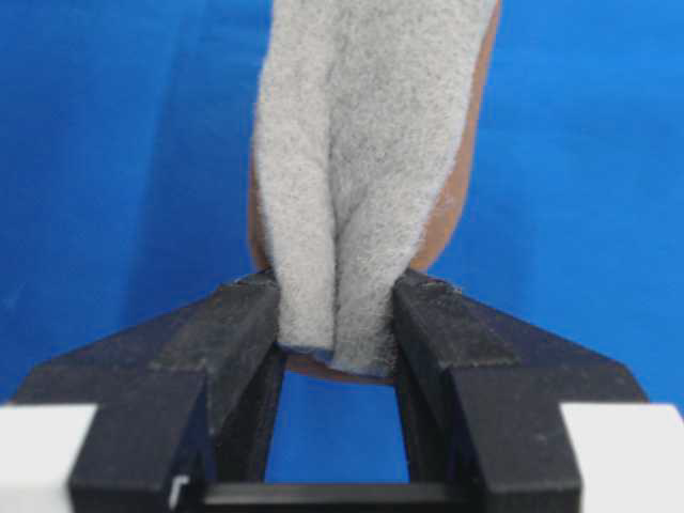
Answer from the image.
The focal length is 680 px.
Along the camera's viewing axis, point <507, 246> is 20.1 cm out.
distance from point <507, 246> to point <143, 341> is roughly 12.2 cm
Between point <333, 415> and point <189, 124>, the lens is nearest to point <333, 415>.
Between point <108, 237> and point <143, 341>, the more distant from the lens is point <108, 237>.
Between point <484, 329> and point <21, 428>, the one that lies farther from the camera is point <484, 329>.
